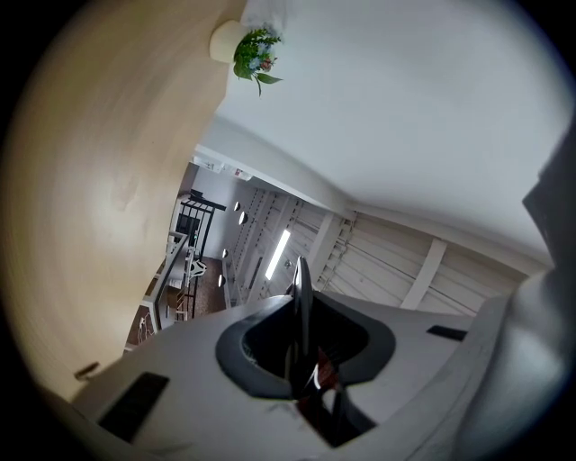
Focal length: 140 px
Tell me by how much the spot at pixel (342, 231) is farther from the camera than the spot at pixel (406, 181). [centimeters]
167 centimetres
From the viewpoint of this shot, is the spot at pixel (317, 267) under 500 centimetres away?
yes
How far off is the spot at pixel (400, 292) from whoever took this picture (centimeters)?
142 centimetres
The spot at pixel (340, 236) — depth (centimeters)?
241 centimetres
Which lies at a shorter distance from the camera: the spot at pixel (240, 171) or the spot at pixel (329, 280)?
the spot at pixel (240, 171)
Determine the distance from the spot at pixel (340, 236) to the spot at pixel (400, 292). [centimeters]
133 centimetres
